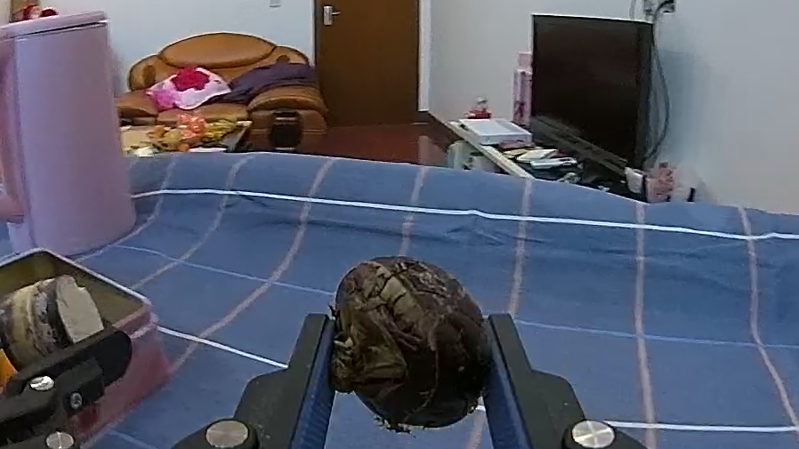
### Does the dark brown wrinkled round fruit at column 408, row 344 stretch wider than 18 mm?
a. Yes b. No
a

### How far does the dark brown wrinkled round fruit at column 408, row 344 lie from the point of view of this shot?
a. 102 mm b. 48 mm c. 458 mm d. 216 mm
a

